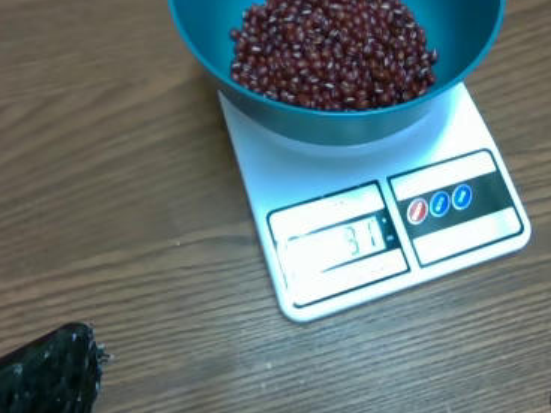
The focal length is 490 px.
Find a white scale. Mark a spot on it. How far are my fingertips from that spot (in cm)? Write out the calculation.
Where the fingertips would meet: pixel (332, 352), depth ≈ 9.5 cm
White scale: pixel (387, 211), depth ≈ 27.9 cm
Ahead = object depth − fingertip depth = 27.9 − 9.5 = 18.4 cm
Right of the fingertips ≈ 2.9 cm
Down from the fingertips ≈ -1.6 cm
Distance = √(ahead² + right² + down²) = √(18.4² + 2.9² + (-1.6)²) = 18.7 cm
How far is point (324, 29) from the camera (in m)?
0.29
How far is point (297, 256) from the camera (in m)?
0.27
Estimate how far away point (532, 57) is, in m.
0.36
